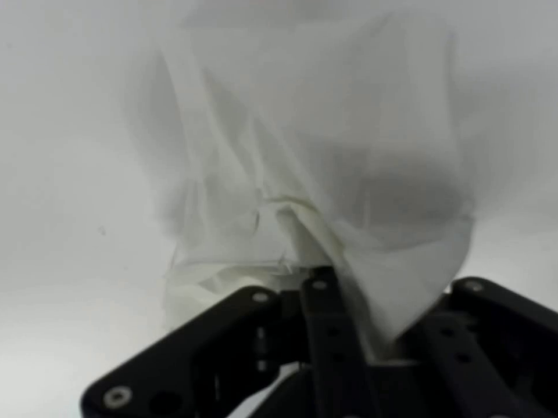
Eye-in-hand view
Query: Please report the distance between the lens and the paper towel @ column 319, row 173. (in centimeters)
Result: 16
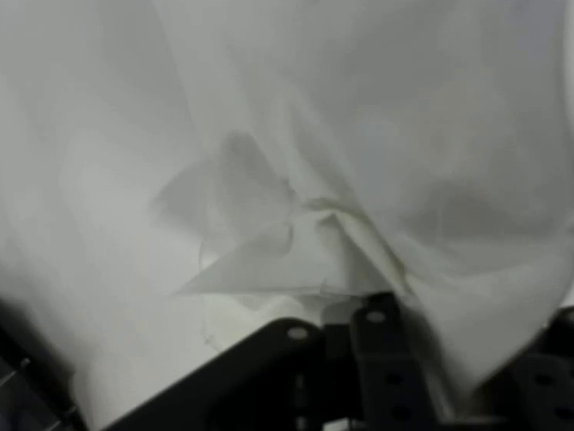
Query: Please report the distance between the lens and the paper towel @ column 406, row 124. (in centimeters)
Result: 14
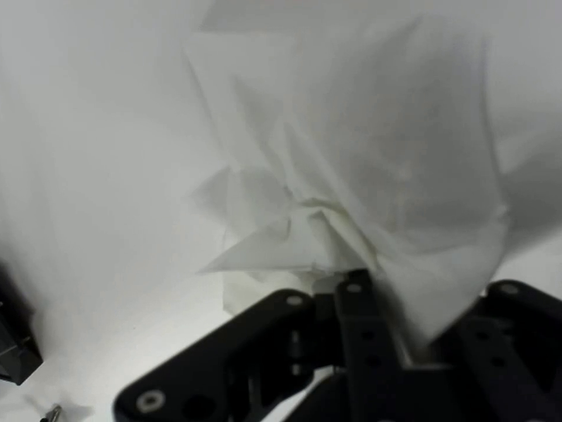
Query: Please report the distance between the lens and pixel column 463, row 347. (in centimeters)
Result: 9
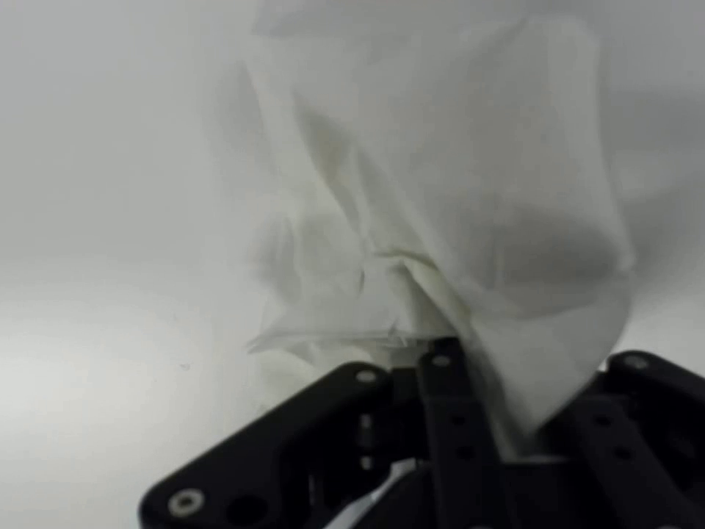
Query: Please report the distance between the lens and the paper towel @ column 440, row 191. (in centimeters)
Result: 15
